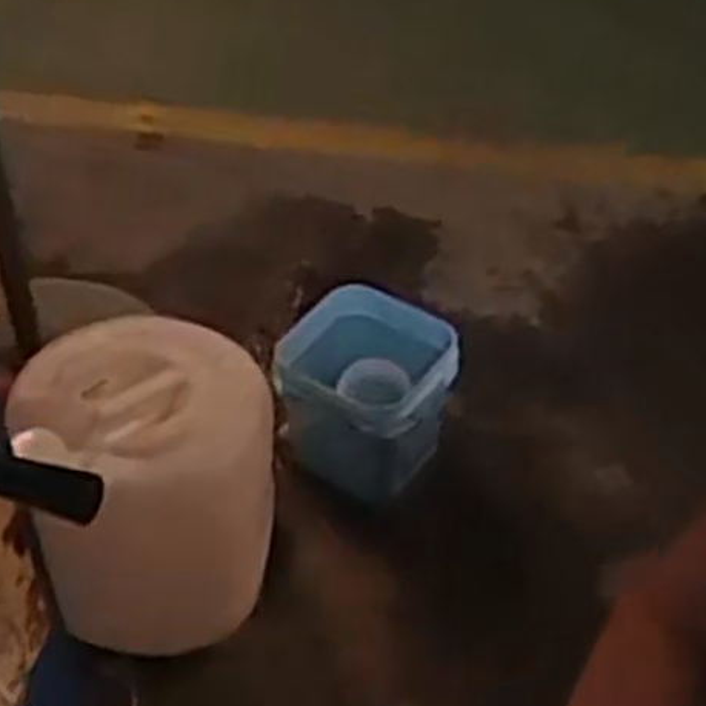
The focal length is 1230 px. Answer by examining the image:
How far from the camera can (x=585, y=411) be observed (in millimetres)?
1863

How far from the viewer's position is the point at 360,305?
1.751m

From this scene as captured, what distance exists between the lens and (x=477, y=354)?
1.894m

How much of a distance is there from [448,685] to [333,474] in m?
0.361

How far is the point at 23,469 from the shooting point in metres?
0.630

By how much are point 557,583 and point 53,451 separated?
0.709 metres

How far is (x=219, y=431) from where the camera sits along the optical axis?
1410 mm

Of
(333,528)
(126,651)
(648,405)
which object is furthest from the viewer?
(648,405)

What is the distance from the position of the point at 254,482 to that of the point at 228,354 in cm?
17.5

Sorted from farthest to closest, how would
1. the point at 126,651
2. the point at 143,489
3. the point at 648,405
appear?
the point at 648,405, the point at 126,651, the point at 143,489

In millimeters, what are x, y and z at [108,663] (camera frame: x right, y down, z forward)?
(-296, 376, 1481)

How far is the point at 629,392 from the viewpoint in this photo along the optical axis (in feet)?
6.214

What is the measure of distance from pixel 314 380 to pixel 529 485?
36.5 centimetres

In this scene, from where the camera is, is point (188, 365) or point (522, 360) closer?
point (188, 365)

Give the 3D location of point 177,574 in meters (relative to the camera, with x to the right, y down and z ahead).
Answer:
(-0.209, 0.264, 1.461)

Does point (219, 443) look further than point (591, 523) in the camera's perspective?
No

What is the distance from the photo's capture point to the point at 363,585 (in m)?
1.622

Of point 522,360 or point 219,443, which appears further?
point 522,360

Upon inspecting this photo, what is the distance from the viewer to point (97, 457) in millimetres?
1381

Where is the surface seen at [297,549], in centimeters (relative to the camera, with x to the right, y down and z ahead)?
(-7.3, 26.0, 161.8)

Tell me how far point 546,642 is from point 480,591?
11.1 centimetres

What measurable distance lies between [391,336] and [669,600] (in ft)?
4.299

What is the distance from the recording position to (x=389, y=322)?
1.738m
